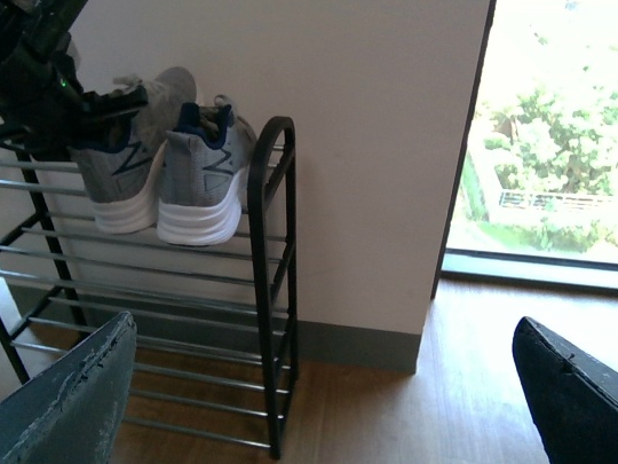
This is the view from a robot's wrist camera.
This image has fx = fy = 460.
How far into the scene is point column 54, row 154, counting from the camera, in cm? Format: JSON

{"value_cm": 40.9}

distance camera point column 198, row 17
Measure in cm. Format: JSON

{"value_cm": 56.5}

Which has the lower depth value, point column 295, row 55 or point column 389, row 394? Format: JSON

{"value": "point column 295, row 55"}

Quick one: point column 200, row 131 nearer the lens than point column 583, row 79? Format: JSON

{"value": true}

